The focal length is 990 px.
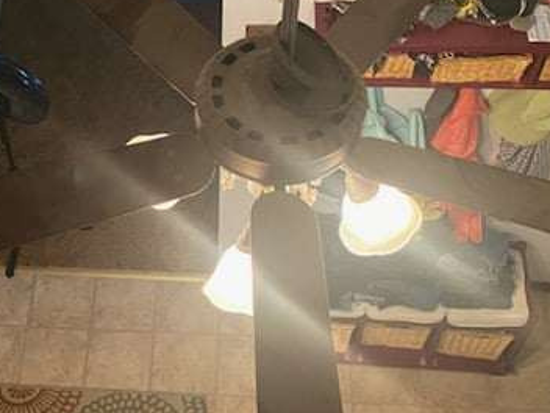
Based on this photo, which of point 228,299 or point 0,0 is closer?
point 228,299

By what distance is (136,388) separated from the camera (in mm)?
4565

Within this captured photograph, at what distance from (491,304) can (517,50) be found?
142cm

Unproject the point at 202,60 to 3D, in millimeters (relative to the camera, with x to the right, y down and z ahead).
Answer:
(-124, -248, 1687)

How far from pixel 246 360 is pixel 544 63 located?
80.4 inches

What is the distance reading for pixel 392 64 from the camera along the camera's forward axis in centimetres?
334

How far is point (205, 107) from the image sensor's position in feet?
4.58

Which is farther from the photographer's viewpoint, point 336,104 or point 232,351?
point 232,351

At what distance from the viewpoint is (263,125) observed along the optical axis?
1369mm

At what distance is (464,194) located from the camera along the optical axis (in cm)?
158

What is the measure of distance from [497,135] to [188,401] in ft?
5.96

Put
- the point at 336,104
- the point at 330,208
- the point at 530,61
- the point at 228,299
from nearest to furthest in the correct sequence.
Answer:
the point at 336,104, the point at 228,299, the point at 530,61, the point at 330,208

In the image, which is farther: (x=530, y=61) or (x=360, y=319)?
(x=360, y=319)

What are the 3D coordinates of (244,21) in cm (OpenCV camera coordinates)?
(-11, -64, 347)

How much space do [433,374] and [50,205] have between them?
3492 mm

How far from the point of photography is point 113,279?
15.9ft

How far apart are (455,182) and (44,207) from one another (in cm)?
63

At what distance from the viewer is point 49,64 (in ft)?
18.3

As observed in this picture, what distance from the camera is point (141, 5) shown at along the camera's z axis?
1.69m

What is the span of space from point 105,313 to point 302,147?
353 centimetres

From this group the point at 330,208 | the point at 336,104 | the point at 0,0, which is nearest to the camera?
the point at 336,104

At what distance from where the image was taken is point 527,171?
4.00 metres

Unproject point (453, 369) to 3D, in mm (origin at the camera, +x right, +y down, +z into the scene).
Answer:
(818, 755, 4699)
